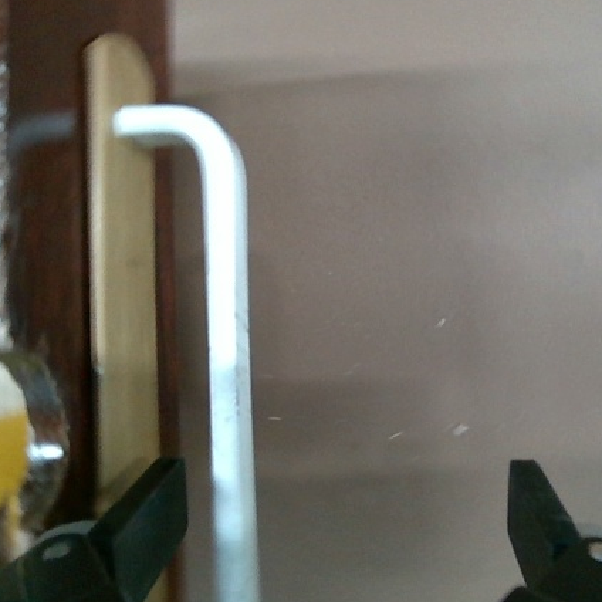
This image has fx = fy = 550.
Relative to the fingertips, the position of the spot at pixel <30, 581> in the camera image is lower.
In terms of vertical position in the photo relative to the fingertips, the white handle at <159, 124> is further up.
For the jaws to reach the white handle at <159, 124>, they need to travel 1.9 in left, 4.1 in up and 0.3 in back.
